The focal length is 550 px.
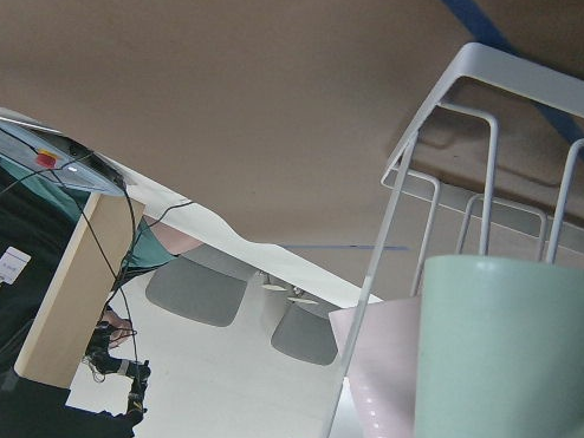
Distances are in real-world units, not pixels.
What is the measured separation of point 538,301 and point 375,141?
0.17m

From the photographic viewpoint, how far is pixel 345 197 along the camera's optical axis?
0.41 meters

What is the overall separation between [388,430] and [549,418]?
0.416ft

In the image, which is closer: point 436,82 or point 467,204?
point 436,82

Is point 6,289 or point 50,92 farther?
point 6,289

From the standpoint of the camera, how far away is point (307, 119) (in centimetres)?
31.6

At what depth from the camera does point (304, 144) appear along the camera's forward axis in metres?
0.35

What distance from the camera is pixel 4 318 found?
1.33 metres

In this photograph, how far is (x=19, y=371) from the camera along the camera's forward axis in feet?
3.40

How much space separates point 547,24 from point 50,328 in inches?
42.25

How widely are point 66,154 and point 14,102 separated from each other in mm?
441

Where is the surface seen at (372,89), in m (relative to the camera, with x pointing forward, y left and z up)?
(0.263, -0.038, 0.062)

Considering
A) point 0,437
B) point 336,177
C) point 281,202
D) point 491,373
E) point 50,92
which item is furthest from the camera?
point 0,437

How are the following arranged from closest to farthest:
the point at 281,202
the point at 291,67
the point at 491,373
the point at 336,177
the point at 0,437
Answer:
1. the point at 491,373
2. the point at 291,67
3. the point at 336,177
4. the point at 281,202
5. the point at 0,437

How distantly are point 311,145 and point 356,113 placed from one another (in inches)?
2.41

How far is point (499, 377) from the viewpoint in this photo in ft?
0.54

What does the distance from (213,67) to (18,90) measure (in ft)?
0.70

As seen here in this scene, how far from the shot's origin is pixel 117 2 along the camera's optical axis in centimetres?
26.9

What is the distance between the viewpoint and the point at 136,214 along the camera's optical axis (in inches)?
46.25

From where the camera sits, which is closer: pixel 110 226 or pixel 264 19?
pixel 264 19

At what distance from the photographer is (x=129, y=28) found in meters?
0.29

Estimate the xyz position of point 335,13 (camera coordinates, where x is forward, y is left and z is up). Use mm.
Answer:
(222, -17, 82)

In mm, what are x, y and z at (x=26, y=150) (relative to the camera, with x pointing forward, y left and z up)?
(914, 434, 112)
